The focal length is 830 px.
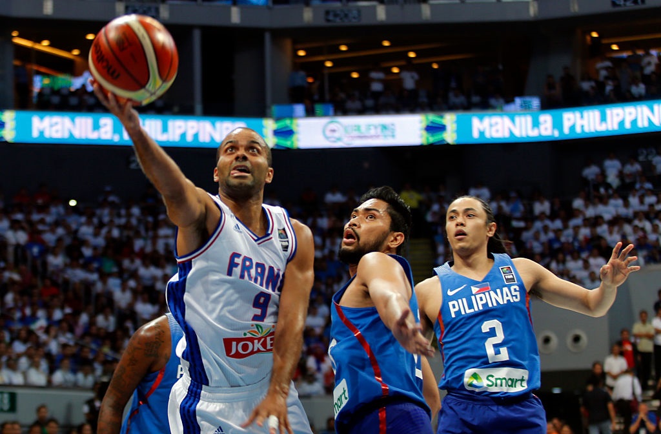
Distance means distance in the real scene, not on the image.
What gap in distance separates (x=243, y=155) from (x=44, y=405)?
10.0m

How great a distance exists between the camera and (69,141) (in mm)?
21312

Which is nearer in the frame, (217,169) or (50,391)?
(217,169)

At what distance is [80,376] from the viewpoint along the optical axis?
43.7 feet

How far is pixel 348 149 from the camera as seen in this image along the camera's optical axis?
87.1 feet

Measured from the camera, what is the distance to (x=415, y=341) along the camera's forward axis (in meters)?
3.42

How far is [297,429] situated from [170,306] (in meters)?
0.88

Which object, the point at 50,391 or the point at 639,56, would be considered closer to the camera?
the point at 50,391

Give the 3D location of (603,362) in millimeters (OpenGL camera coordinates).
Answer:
(4882, -2599, -14789)

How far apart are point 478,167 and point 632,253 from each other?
809 cm

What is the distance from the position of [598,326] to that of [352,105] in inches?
417

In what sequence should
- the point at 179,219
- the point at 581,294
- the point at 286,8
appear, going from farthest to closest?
1. the point at 286,8
2. the point at 581,294
3. the point at 179,219

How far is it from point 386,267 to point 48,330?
37.6ft

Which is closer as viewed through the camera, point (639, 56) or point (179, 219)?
point (179, 219)

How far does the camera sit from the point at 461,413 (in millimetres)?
5109

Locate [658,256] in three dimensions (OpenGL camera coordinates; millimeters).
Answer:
(7227, -874, -18234)

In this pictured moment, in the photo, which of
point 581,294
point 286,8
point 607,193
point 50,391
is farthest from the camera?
point 286,8

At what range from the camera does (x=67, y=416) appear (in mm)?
12812

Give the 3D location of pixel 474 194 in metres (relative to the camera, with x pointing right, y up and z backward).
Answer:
(3.71, 0.59, -21.31)

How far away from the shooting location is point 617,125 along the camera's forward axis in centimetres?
2239

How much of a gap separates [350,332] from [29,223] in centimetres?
1550

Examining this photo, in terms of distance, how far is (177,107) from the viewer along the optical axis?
74.7ft

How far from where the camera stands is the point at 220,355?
159 inches
